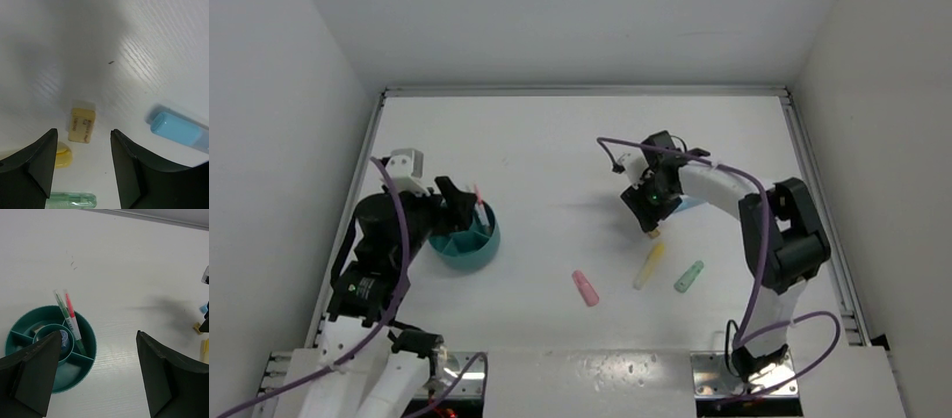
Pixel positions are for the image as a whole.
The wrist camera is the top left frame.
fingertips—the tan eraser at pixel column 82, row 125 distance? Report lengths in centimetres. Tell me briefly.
The gap is 1.3 centimetres.
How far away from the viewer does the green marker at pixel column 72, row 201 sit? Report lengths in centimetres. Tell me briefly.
Around 23.2 centimetres.
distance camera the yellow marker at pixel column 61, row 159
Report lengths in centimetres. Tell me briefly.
Close to 18.4 centimetres.
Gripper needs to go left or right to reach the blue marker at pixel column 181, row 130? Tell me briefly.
Confirmed: right.
